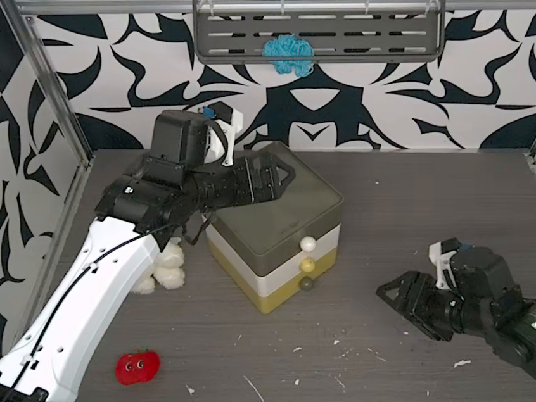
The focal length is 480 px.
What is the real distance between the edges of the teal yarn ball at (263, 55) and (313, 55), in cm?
9.7
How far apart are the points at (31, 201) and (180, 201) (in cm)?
62.3
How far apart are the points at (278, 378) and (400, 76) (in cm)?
70.8
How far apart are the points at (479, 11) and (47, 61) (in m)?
0.924
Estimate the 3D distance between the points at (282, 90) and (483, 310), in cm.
71.7
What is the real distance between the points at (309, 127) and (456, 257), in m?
0.675
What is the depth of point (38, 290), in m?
1.029
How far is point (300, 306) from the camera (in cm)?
95.9
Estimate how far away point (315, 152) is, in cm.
124.9
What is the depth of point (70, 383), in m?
0.427
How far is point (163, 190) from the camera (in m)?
0.523
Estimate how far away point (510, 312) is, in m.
0.597
